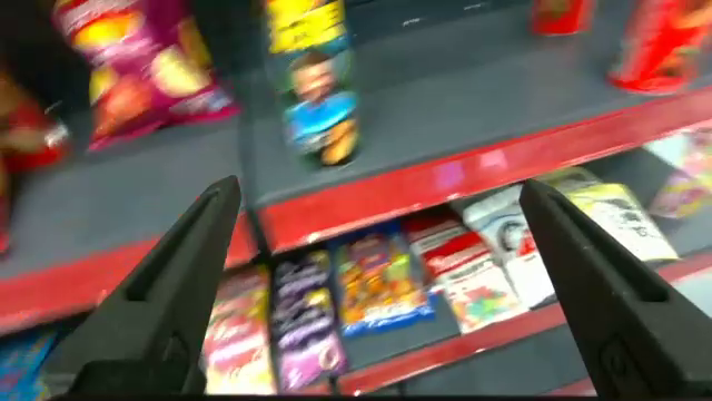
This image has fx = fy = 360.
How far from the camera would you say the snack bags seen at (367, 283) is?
Approximately 67.5 cm
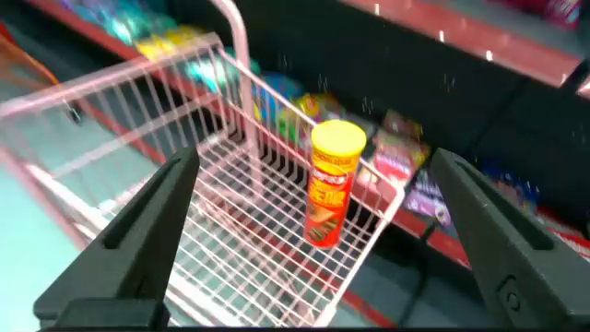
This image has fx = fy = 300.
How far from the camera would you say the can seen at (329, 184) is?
Approximately 41.3 cm
